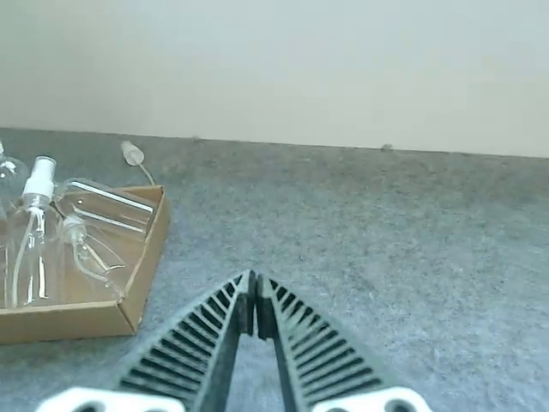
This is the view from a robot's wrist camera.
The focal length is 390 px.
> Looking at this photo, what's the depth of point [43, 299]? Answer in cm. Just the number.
33.3
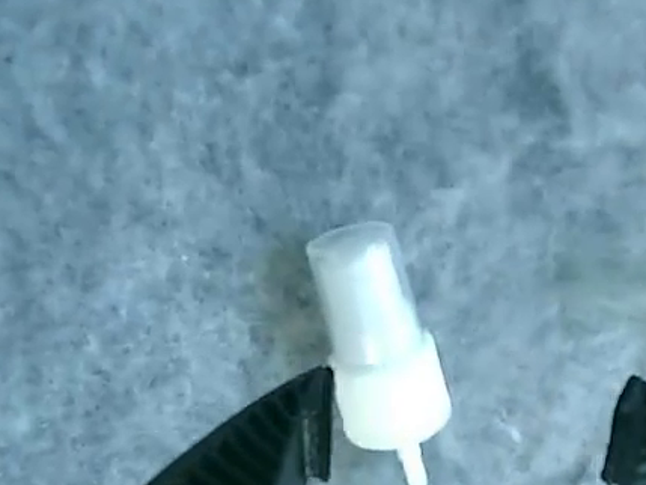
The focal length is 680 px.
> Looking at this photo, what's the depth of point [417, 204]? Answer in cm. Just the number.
14.6
